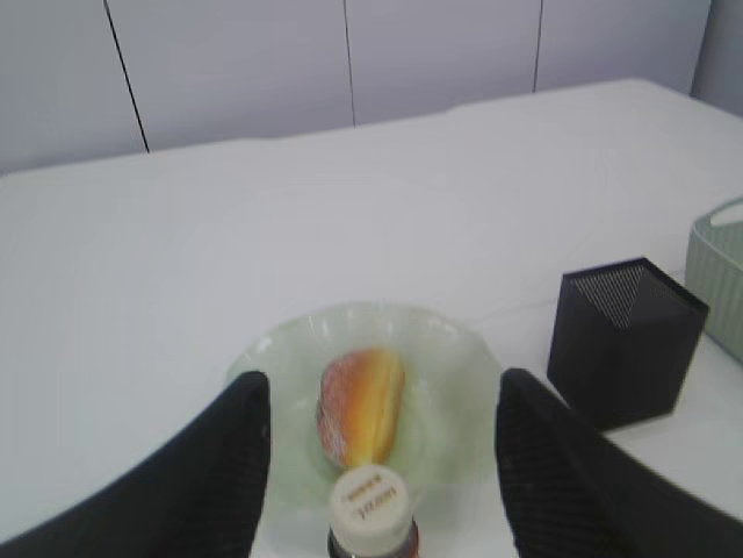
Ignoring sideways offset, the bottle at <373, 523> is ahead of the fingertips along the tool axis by 6.3 centimetres.
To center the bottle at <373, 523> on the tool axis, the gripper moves 0.2 centimetres to the left and 9.5 centimetres down.
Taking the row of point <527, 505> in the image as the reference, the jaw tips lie above it.
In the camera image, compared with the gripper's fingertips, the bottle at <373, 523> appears lower.
